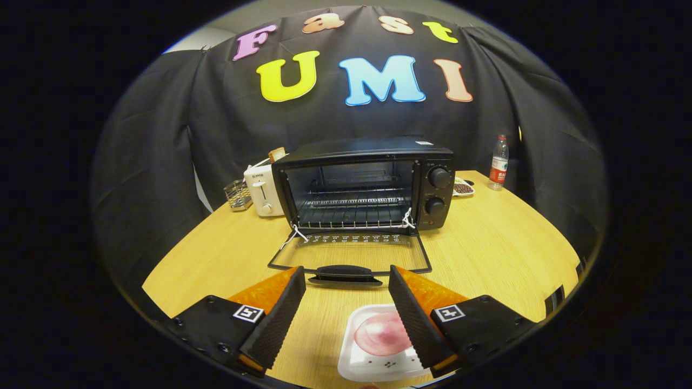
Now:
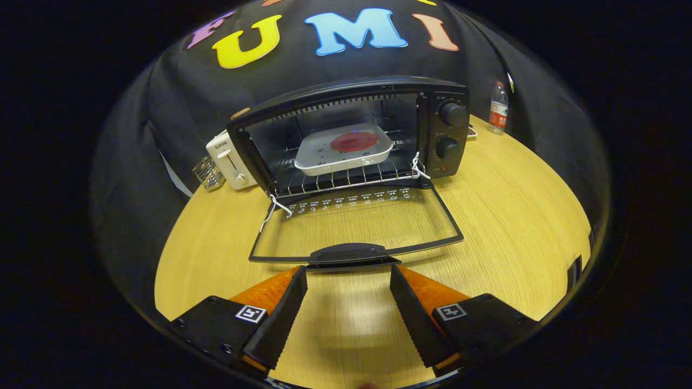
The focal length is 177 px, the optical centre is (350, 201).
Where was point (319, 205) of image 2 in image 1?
[329, 238]
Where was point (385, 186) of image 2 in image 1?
[381, 231]
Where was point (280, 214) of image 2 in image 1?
[297, 241]
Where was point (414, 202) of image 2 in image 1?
[403, 246]
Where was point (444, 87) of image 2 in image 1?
[435, 155]
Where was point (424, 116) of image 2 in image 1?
[417, 179]
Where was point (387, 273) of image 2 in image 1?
[372, 292]
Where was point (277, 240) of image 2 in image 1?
[290, 260]
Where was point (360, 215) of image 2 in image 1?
[360, 251]
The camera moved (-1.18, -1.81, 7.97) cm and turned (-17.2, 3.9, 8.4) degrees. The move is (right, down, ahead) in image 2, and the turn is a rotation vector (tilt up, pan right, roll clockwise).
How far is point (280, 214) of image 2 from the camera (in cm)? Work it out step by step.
In image 1: (297, 241)
Lens distortion: too large to triangulate
Estimated depth ≈ 29.0 cm
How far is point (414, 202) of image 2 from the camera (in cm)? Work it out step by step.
In image 1: (403, 246)
Lens distortion: too large to triangulate
Estimated depth ≈ 25.4 cm
